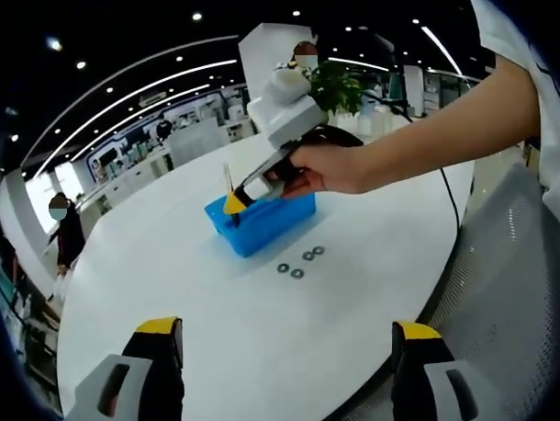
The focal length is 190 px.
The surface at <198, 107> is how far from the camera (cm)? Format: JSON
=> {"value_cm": 454.0}
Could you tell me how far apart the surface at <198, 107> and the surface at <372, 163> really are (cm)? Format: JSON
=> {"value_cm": 574.3}
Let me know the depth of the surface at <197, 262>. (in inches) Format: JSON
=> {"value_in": 11.6}
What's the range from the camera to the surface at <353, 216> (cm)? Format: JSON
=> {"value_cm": 31.0}
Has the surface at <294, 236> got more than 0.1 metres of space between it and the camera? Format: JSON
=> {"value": true}
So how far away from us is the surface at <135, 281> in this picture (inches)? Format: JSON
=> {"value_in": 11.1}
